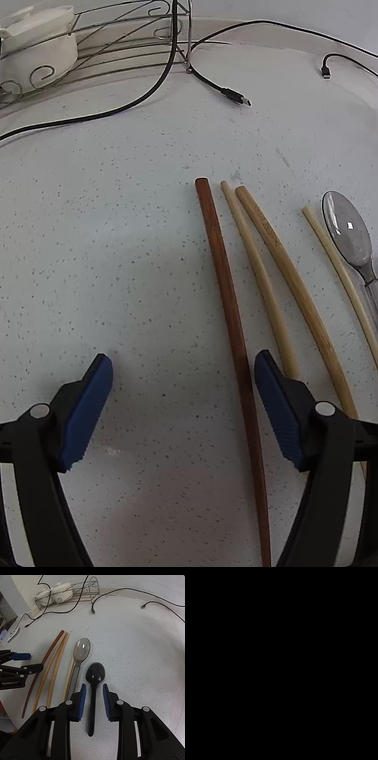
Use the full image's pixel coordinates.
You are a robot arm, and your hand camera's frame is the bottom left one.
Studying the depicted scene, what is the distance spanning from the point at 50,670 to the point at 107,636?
5.52 inches

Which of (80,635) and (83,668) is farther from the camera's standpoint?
(80,635)

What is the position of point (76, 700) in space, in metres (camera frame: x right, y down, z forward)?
(-0.017, 0.034, 0.085)

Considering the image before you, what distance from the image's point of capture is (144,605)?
198mm

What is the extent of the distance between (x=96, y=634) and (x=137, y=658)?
10.0 cm

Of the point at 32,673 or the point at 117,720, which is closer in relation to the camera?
the point at 117,720

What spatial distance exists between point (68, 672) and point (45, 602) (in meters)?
0.373

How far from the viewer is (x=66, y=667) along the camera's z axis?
165mm

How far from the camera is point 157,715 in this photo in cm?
9.9

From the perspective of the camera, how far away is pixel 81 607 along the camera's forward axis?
248 mm

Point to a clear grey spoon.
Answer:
(80,654)

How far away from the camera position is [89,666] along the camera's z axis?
0.516 feet

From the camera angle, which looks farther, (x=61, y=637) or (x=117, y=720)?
(x=61, y=637)

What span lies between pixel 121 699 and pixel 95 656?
0.088 metres

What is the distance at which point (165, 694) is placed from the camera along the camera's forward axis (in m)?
0.109

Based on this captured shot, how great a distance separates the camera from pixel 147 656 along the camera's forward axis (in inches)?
5.62

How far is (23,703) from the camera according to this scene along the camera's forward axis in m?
0.151

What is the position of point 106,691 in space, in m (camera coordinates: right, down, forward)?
(0.017, 0.028, 0.101)

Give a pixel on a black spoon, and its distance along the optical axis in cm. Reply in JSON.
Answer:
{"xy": [94, 677], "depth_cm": 14.0}

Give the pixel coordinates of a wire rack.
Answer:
[89,592]
